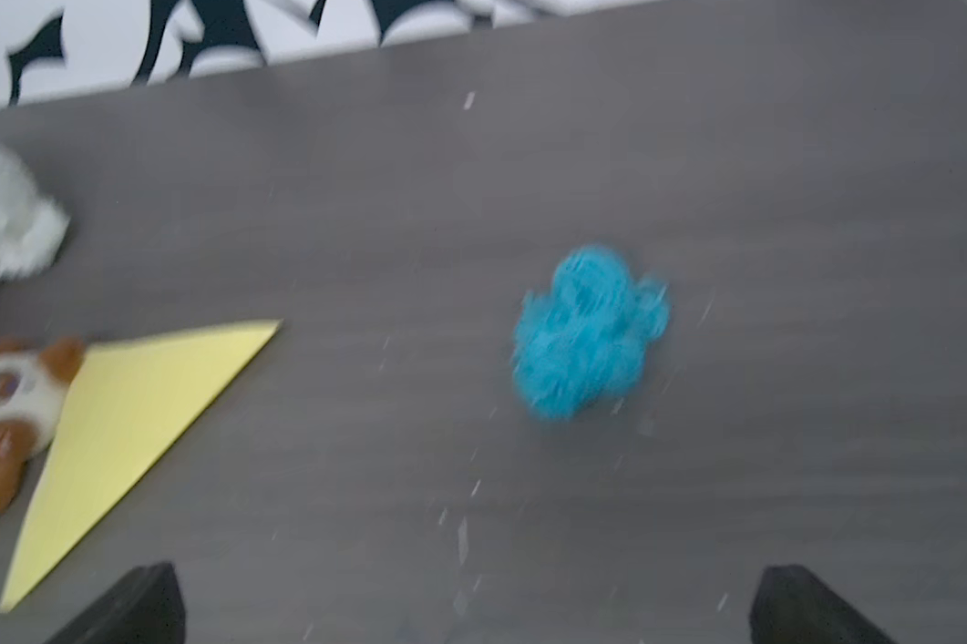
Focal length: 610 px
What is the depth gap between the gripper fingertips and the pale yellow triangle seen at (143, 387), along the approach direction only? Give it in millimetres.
Around 246 mm to go.

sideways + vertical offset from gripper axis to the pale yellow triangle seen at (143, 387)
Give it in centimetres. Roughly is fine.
Move the gripper 22 cm left and 16 cm down.

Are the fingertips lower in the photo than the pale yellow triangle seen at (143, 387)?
Yes.

